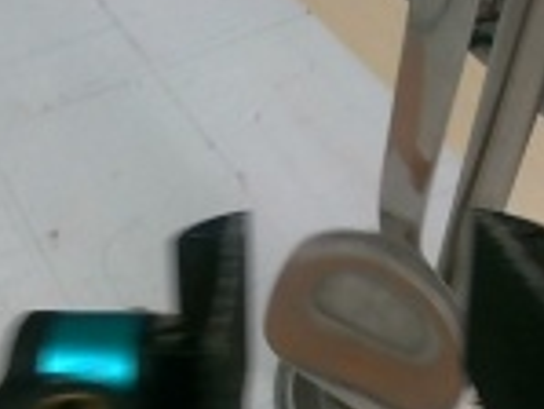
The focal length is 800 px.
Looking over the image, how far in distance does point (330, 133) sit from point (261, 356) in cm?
17.5

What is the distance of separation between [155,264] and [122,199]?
0.057 m

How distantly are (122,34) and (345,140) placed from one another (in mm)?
196

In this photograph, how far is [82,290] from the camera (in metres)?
0.444

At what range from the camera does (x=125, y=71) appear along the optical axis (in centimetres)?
57.1

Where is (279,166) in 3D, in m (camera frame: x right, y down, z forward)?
(0.005, -0.024, 0.504)

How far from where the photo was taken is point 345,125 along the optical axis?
529 millimetres

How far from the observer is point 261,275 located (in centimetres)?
44.7

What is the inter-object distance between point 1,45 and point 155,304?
0.268 metres

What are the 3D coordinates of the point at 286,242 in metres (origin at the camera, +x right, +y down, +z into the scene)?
(0.009, 0.023, 0.463)

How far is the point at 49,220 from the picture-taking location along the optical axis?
0.479 metres

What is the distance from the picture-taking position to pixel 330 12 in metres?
0.638

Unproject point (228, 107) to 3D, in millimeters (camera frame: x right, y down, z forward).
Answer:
(-30, -65, 544)

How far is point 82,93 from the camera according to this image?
1.823 feet

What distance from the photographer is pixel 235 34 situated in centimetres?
59.6

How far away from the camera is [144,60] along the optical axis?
57.9 cm

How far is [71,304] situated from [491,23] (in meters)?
1.340
